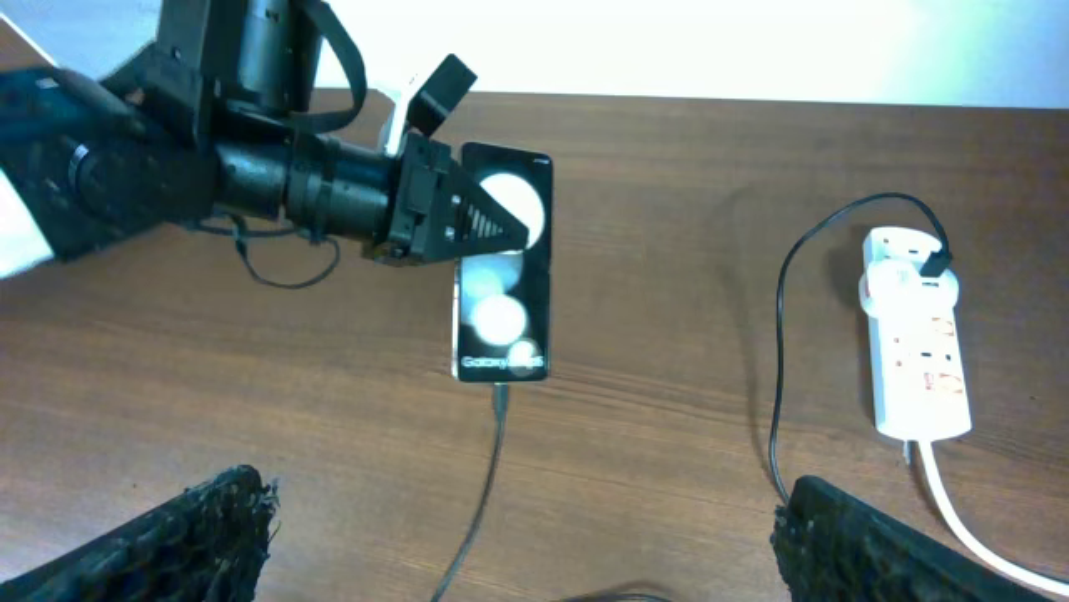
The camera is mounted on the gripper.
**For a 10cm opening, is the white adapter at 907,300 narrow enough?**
yes

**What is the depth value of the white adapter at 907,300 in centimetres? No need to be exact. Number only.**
47

